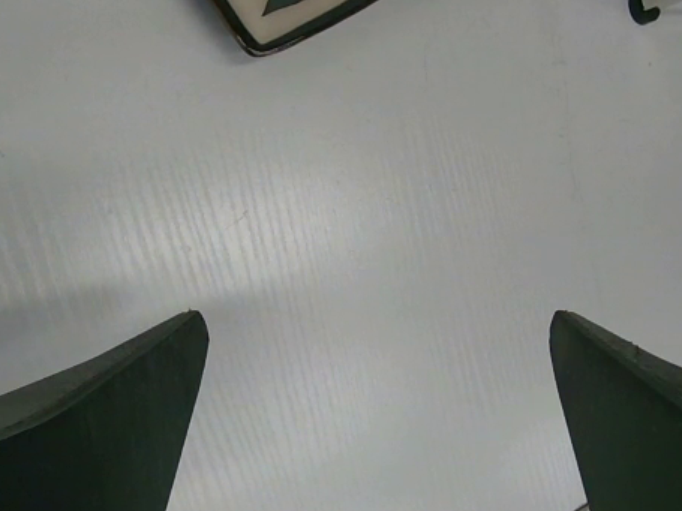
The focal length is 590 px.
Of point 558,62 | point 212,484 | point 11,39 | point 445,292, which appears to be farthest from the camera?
point 558,62

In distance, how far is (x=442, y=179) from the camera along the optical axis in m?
0.31

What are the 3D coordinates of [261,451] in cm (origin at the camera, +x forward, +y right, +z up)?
(26.7, -3.5, -8.8)

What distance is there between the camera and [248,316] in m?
0.26

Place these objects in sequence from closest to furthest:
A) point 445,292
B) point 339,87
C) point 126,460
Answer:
1. point 126,460
2. point 339,87
3. point 445,292

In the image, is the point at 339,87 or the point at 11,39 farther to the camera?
the point at 339,87

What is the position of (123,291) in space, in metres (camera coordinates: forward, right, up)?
(0.242, -0.087, -0.014)

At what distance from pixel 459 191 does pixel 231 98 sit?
127mm

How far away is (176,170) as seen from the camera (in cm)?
25.0

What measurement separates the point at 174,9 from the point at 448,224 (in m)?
0.16

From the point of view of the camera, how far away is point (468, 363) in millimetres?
315

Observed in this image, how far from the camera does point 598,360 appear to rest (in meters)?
0.11

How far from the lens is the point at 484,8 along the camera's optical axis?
0.32 meters

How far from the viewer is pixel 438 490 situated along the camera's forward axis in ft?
1.01

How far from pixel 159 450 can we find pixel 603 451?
89mm

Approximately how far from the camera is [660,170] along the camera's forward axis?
1.251 feet

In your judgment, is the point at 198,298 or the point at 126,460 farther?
the point at 198,298

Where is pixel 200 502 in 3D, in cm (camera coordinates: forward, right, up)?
(25.7, -6.0, -10.6)

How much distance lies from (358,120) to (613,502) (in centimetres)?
21.5

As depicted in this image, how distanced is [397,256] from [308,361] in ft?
0.23

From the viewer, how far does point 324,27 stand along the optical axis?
25.8 cm

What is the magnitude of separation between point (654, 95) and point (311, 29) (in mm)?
255
